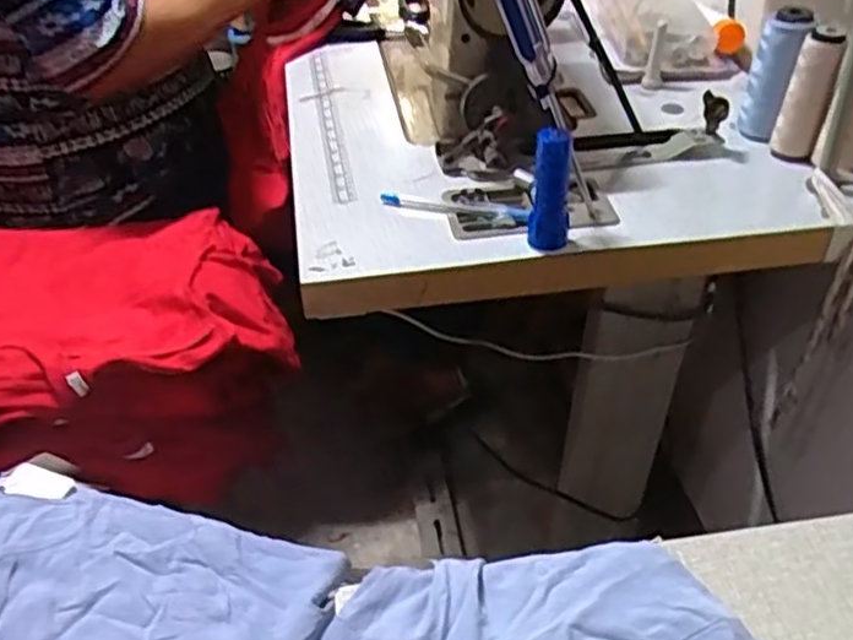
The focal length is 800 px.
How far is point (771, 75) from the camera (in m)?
0.749
